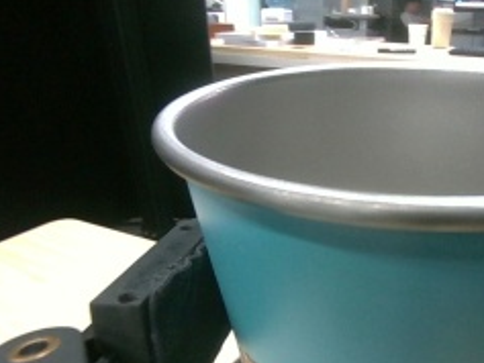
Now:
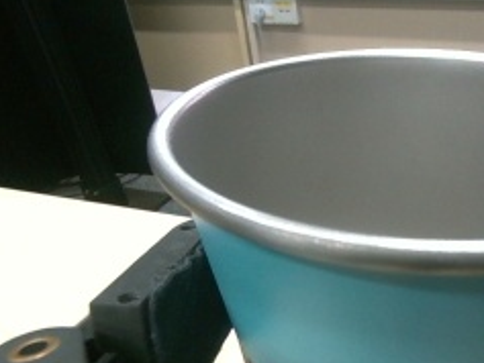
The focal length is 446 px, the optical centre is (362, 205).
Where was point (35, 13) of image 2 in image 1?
[134, 75]
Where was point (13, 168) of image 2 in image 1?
[88, 205]
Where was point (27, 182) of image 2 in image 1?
[97, 219]
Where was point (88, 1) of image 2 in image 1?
[180, 68]
